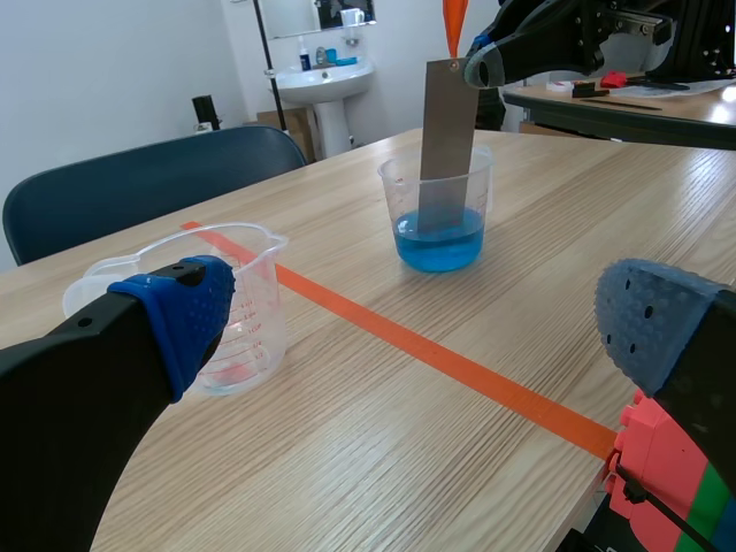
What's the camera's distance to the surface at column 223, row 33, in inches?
about 96.4 inches
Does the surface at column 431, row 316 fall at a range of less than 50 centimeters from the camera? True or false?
true
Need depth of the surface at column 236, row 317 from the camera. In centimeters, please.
about 25.5 centimeters
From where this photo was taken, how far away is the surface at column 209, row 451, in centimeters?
about 24.9 centimeters
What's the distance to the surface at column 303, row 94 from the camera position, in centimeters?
about 224.4 centimeters
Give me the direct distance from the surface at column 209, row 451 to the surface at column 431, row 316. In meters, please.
about 0.174 meters
